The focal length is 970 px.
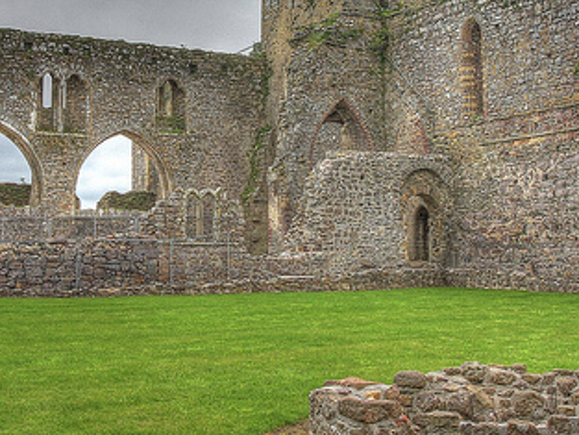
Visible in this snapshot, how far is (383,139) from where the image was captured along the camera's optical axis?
25.3m

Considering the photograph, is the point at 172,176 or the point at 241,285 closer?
the point at 241,285

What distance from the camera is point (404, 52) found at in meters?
24.7

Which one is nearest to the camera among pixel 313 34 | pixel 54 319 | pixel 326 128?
pixel 54 319

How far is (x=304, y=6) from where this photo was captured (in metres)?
32.8

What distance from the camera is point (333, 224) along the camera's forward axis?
2086cm

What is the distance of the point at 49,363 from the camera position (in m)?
8.89

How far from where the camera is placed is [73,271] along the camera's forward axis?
17373mm

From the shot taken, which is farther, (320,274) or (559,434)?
(320,274)

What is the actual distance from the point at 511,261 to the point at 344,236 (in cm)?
358

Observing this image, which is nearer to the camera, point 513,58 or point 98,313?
point 98,313

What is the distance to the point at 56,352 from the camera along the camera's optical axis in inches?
378

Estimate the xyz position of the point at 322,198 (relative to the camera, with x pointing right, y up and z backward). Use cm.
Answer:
(71, 40, -2090)

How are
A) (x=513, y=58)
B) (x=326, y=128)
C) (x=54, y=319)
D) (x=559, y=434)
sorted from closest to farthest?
(x=559, y=434) → (x=54, y=319) → (x=513, y=58) → (x=326, y=128)

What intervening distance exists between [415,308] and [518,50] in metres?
8.19

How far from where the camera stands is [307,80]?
24.6 metres

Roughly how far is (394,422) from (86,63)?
22.8 m

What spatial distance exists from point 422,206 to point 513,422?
1790cm

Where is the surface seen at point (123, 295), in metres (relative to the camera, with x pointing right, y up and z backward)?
(-2.98, -1.39, -17.37)

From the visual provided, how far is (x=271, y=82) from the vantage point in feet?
99.3

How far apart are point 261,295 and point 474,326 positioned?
611 cm

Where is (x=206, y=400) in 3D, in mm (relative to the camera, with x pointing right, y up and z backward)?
(-628, -1370, -7381)

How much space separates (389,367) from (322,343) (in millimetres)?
1862
